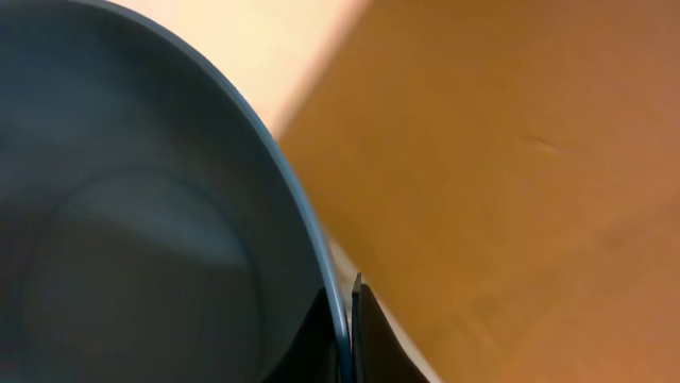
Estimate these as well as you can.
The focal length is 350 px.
distance camera to the point at <519, 159>: 39.5 centimeters
depth at the point at <407, 331>: 52.6 centimeters
camera range to the point at <614, 33>: 32.6 centimeters
3D distance between the point at <614, 33> and the point at <519, 159>: 14.4 centimeters
deeper object, the point at <529, 57> vs the point at <159, 319>: the point at <529, 57>
the point at <227, 278> range from camera: 13.6 centimeters
the point at <52, 320> camera distance: 14.6 centimeters
distance the point at <52, 320> to the point at <529, 57>: 44.1 centimeters
